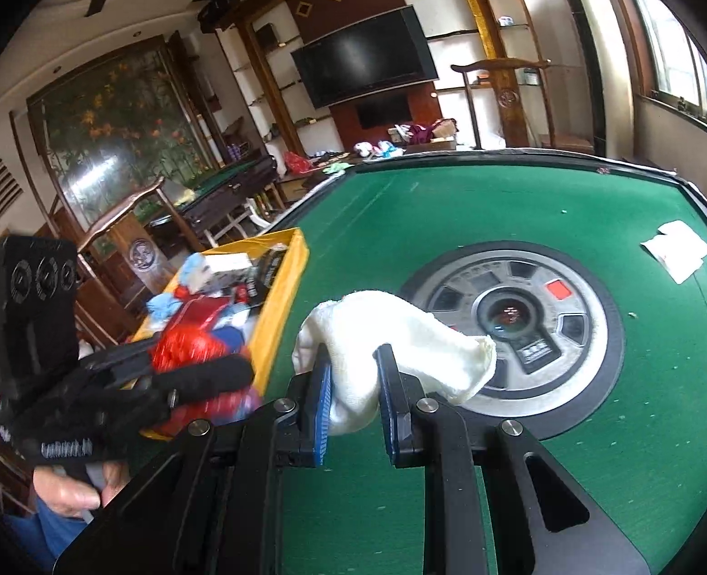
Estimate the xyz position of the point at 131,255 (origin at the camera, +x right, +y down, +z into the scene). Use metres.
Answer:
(-0.692, -0.101, 0.666)

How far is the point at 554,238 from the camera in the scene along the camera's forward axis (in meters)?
0.259

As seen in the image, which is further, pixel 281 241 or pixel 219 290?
pixel 281 241

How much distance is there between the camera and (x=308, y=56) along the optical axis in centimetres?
189.9

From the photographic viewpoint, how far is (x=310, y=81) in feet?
6.875

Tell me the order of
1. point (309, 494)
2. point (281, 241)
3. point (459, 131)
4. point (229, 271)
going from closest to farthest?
point (309, 494) → point (229, 271) → point (281, 241) → point (459, 131)

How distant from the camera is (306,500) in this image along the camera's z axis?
150 mm

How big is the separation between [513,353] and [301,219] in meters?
0.444

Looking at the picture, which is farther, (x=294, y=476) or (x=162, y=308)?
(x=162, y=308)

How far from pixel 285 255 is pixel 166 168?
3.177 m

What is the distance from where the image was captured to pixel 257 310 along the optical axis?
28.8 cm

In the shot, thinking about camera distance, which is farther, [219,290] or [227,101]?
[227,101]

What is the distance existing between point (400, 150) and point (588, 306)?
220.0 centimetres

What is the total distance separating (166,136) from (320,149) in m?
1.847

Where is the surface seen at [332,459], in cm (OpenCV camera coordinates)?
(-1.5, 12.3, 17.2)

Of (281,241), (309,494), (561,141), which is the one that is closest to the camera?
(309,494)

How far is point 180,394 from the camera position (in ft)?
0.283

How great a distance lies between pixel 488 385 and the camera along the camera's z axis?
17.6 cm

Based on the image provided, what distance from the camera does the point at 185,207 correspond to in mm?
1459

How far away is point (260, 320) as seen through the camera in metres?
0.245

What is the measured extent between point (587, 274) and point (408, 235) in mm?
229

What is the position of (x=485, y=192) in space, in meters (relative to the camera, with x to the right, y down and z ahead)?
(0.207, -0.147, 0.384)

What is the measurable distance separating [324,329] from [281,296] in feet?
0.674
